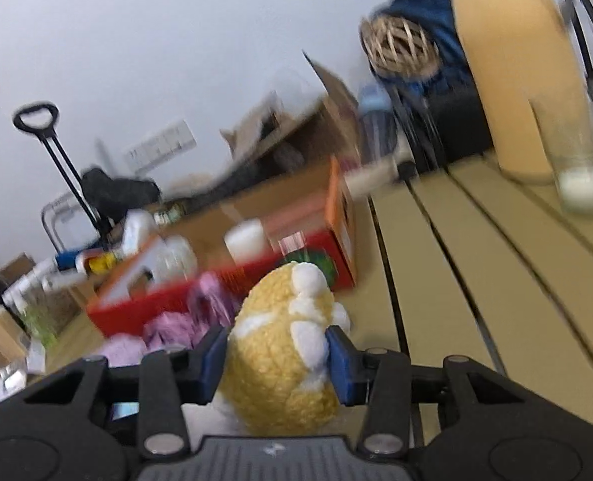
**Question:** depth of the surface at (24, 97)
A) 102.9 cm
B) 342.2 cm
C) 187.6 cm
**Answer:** A

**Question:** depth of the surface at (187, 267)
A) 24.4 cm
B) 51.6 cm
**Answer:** B

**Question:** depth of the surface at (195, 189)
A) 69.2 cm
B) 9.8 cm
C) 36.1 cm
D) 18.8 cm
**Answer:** A

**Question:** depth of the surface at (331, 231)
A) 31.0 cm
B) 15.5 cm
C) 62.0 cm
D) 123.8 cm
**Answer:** A

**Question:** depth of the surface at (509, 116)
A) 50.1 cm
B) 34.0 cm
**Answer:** B

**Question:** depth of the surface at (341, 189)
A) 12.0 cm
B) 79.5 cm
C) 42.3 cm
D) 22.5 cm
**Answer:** C

